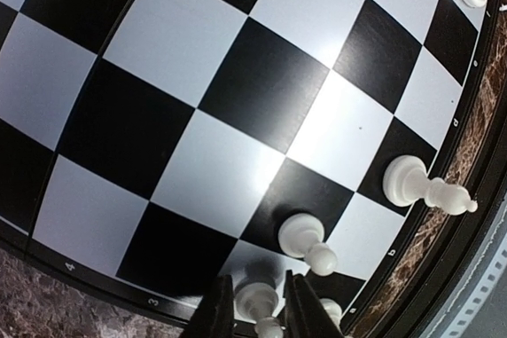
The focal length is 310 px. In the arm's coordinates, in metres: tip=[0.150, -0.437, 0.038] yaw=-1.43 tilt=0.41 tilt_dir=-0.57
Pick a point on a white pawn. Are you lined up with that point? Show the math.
White pawn: at (260, 301)
Where the gripper would land: (254, 277)
Gap right in the image ≈ 0.000 m
Gap up in the image ≈ -0.006 m
Image right, in the arm's axes = (cos(yaw), sin(yaw)) = (cos(-1.43), sin(-1.43)) = (0.140, -0.990)
Image up, in the arm's axes = (-sin(yaw), cos(yaw)) = (0.990, 0.140)
Move = gap right × image right + gap up × image up = 0.000 × (0.140, -0.990) + (-0.006) × (0.990, 0.140) = (-0.006, -0.001) m
Goal = tip + move = (0.150, -0.437) + (-0.006, -0.001) = (0.144, -0.438) m
Length of the move = √((-0.006)² + (-0.001)²) = 0.006 m
Lined up (within 0.02 m)? 0.006 < 0.02, so yes
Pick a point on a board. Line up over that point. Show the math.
Board: at (198, 63)
Where the gripper would land: (254, 277)
Gap right in the image ≈ -0.016 m
Gap up in the image ≈ 0.073 m
Image right, in the arm's axes = (cos(yaw), sin(yaw)) = (cos(-1.43), sin(-1.43)) = (0.140, -0.990)
Image up, in the arm's axes = (-sin(yaw), cos(yaw)) = (0.990, 0.140)
Move = gap right × image right + gap up × image up = -0.016 × (0.140, -0.990) + 0.073 × (0.990, 0.140) = (0.070, 0.026) m
Goal = tip + move = (0.150, -0.437) + (0.070, 0.026) = (0.220, -0.411) m
Length of the move = √(0.070² + 0.026²) = 0.075 m
Already lined up (within 0.02 m)? 0.075 ≥ 0.02, so no
